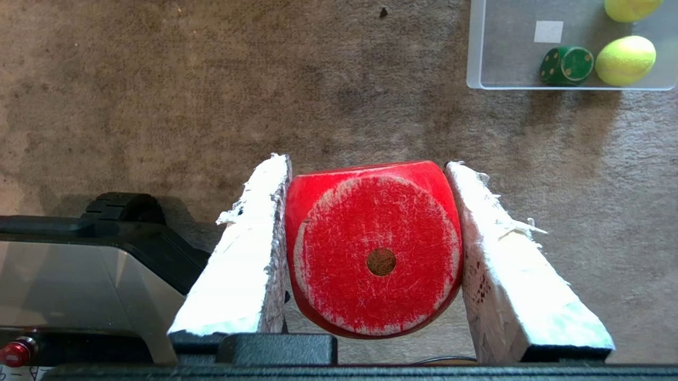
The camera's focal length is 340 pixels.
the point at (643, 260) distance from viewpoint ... 58.2 cm
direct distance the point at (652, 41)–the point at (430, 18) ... 31.1 cm
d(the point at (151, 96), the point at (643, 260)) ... 86.7 cm
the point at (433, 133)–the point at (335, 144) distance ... 15.6 cm
